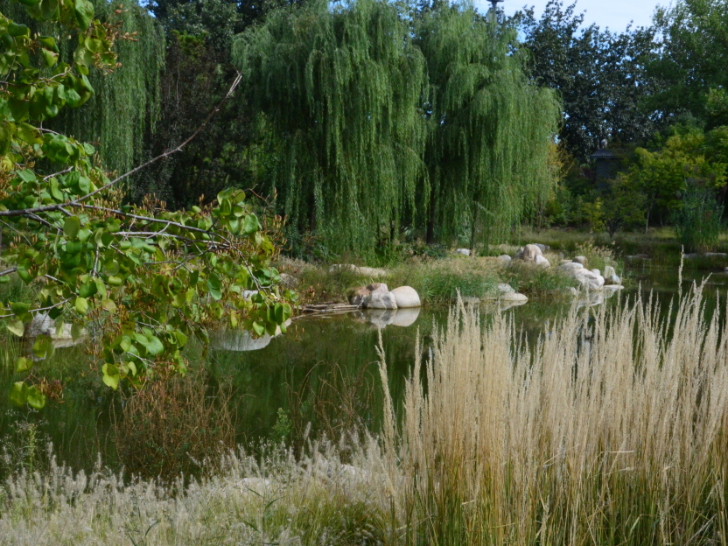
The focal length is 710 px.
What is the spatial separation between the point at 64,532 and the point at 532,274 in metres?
14.9

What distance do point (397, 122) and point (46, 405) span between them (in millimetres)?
9868

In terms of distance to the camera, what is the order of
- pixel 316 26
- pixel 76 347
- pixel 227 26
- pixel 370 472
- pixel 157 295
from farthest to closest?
1. pixel 227 26
2. pixel 316 26
3. pixel 76 347
4. pixel 370 472
5. pixel 157 295

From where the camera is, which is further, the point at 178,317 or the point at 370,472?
the point at 370,472

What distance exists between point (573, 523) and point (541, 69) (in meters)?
38.4

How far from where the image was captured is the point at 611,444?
287cm

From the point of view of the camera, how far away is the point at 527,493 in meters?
2.58

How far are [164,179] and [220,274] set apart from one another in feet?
50.0

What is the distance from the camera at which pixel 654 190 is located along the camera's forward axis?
1155 inches

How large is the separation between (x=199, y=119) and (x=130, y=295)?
15723 millimetres

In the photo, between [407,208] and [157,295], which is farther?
[407,208]

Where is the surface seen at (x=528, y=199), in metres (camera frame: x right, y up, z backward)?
(4.84, 2.15, -21.11)

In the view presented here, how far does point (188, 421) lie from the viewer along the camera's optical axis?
18.1 feet

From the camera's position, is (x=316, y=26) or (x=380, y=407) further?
(x=316, y=26)

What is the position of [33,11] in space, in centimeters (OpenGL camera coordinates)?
(-92, 72, -196)

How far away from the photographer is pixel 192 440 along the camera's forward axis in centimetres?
550

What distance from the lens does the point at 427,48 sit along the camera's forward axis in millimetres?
17957

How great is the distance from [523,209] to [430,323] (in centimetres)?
994

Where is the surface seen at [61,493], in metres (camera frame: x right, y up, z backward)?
(-1.70, -1.24, -3.95)

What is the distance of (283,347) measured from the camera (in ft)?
33.5

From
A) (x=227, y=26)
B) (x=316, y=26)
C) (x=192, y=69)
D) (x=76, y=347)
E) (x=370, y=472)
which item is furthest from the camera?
(x=227, y=26)

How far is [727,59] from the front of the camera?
1420 inches

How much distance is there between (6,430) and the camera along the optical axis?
604 cm
